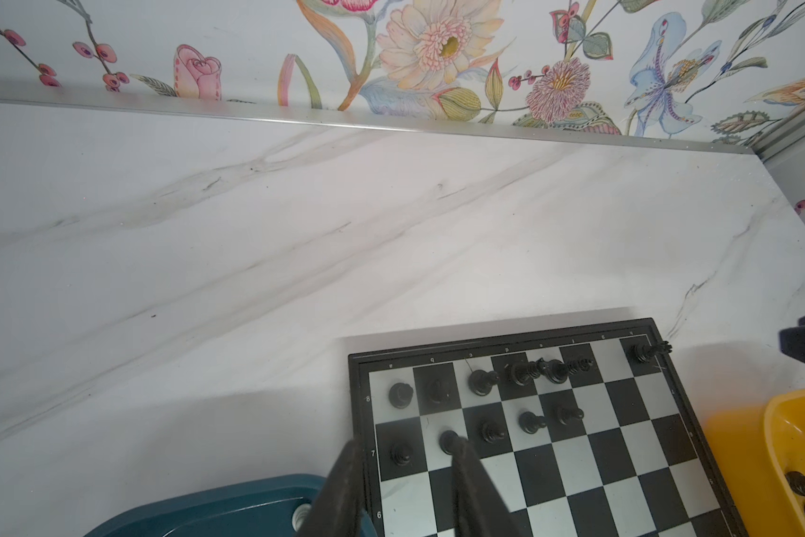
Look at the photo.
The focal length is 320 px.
L/R offset from the jaws to the board at pixel (573, 468)	136 mm to the right
TCP lateral offset to the teal tray at pixel (180, 532)	146 mm to the left
the board at pixel (573, 468) depth value	258 mm
the teal tray at pixel (180, 532) forward offset from fingertips along the tool axis	55 mm
